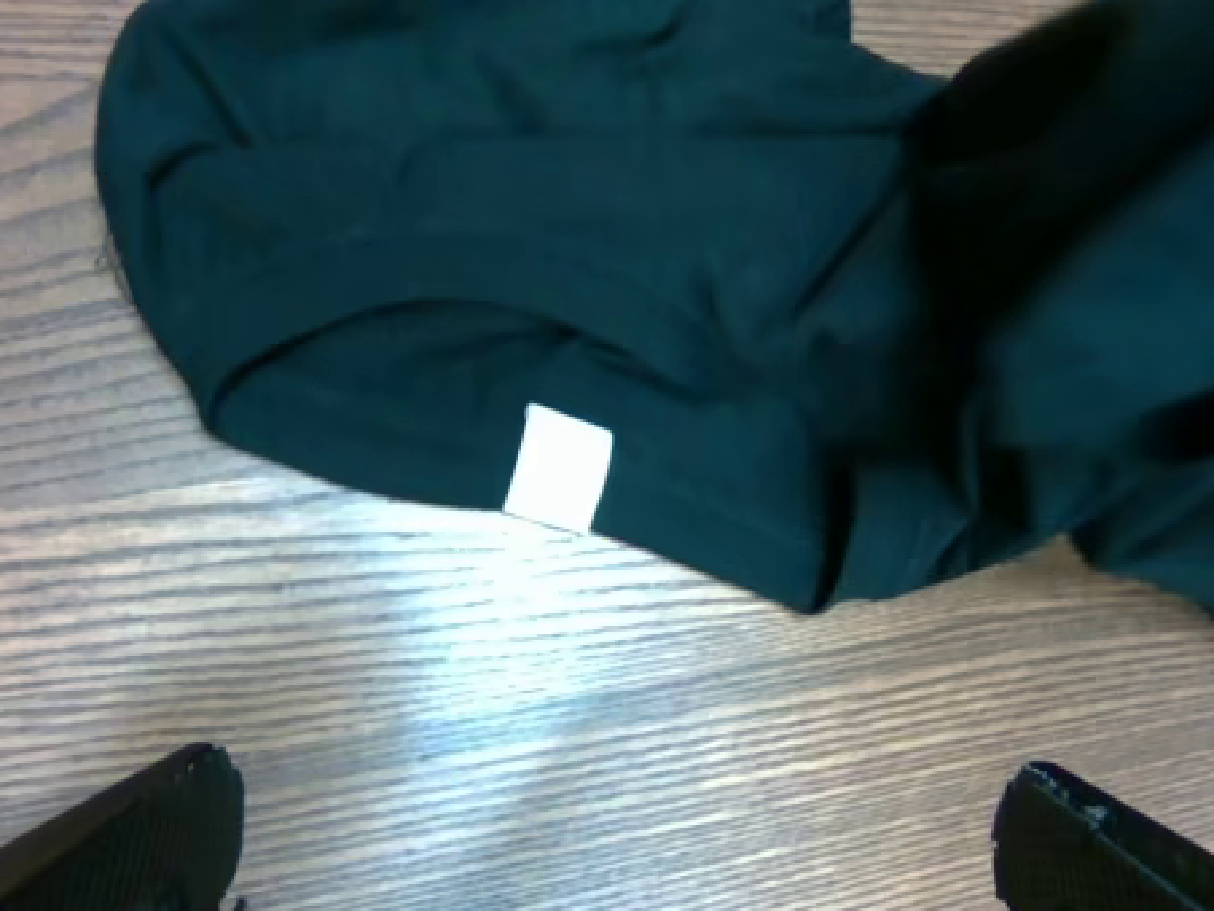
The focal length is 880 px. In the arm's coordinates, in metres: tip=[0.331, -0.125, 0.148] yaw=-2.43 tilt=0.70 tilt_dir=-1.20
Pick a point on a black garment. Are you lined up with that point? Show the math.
Black garment: pixel (930, 337)
Spot straight below the gripper: (466, 712)
Error right in the picture ≈ 0.150 m
Error up in the picture ≈ 0.125 m
Picture right, in the arm's axes = (cos(yaw), sin(yaw)) = (cos(-2.43), sin(-2.43)) = (-0.757, -0.653)
Picture up, in the arm's axes = (-sin(yaw), cos(yaw)) = (0.653, -0.757)
Move = error right × picture right + error up × picture up = 0.150 × (-0.757, -0.653) + 0.125 × (0.653, -0.757) = (-0.032, -0.193) m
Goal = tip + move = (0.331, -0.125) + (-0.032, -0.193) = (0.299, -0.318) m
Length of the move = √((-0.032)² + (-0.193)²) = 0.196 m
Lined up (within 0.02 m)? 0.196 ≥ 0.02, so no
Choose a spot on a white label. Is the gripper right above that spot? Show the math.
White label: pixel (559, 460)
Spot straight below the gripper: (466, 712)
Error right in the picture ≈ 0.023 m
Error up in the picture ≈ 0.073 m
Picture right, in the arm's axes = (cos(yaw), sin(yaw)) = (cos(-2.43), sin(-2.43)) = (-0.757, -0.653)
Picture up, in the arm's axes = (-sin(yaw), cos(yaw)) = (0.653, -0.757)
Move = error right × picture right + error up × picture up = 0.023 × (-0.757, -0.653) + 0.073 × (0.653, -0.757) = (0.030, -0.070) m
Goal = tip + move = (0.331, -0.125) + (0.030, -0.070) = (0.361, -0.195) m
Length of the move = √(0.030² + (-0.070)²) = 0.076 m
Lined up (within 0.02 m)? 0.076 ≥ 0.02, so no
